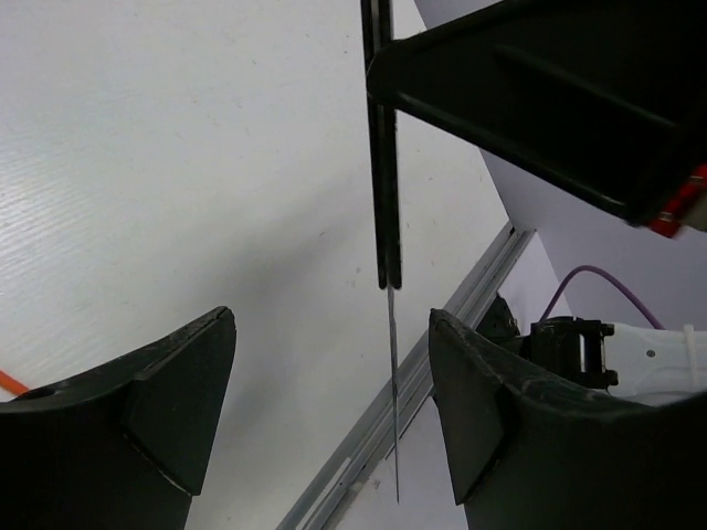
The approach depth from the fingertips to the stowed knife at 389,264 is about 11 millimeters.
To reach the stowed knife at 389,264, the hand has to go right.
